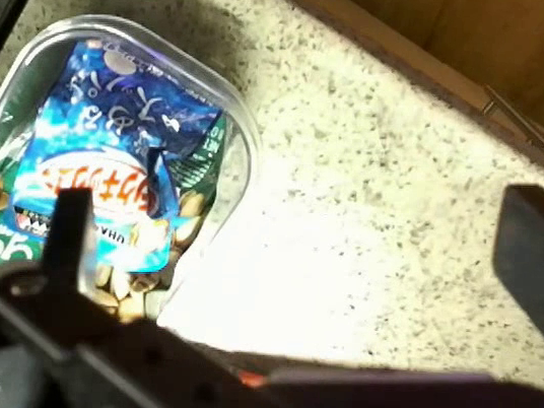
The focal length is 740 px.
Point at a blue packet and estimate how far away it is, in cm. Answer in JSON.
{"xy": [123, 121], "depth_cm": 34.8}
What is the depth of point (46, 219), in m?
0.36
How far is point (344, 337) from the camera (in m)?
0.45
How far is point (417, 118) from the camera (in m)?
0.40
